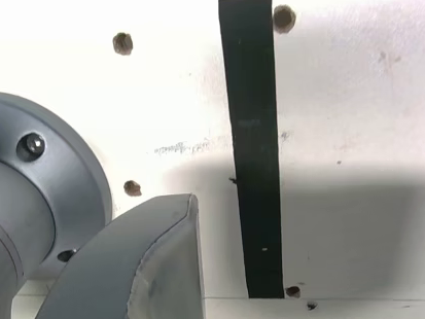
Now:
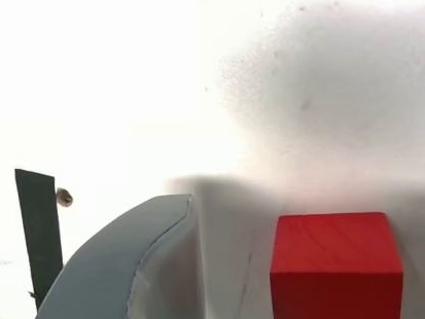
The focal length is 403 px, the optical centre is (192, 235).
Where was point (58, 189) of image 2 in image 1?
[276, 10]
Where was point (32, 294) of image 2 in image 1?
[234, 181]
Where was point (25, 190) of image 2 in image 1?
[230, 27]
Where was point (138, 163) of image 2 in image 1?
out of view
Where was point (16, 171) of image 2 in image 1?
[220, 2]
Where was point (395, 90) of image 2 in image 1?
out of view
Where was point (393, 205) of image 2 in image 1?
out of view
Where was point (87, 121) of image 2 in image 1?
out of view
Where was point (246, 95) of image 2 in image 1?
out of view
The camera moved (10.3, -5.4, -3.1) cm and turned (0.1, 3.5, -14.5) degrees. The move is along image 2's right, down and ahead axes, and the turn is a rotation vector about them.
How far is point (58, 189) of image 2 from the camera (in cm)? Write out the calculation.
Same point in image 1: (276, 10)
Lens distortion: small
Without the rotation = (276, 10) rotated by (-0.1, -3.5, 14.5) degrees = (303, 39)
Disparity in x = 303 - 58 = 245 px
Pixels from centre = 303 - 192 = 111 px
Depth = (focal length * move right - pixels from centre * move ahead) / disparity = (403 * 10.3 - 111 * (-3.1)) / 245 = (4150.9 - (-344.1)) / 245 = 4495 / 245 = 18.3 cm
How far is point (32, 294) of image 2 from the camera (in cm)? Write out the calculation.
Same point in image 1: (234, 181)
Lens distortion: small
Without the rotation = (234, 181) rotated by (-0.1, -3.5, 14.5) degrees = (221, 191)
Disparity in x = 221 - 32 = 189 px
Pixels from centre = 221 - 192 = 29 px
Depth = (focal length * move right - pixels from centre * move ahead) / disparity = (403 * 10.3 - 29 * (-3.1)) / 189 = (4150.9 - (-89.9)) / 189 = 4240.8 / 189 = 22.4 cm
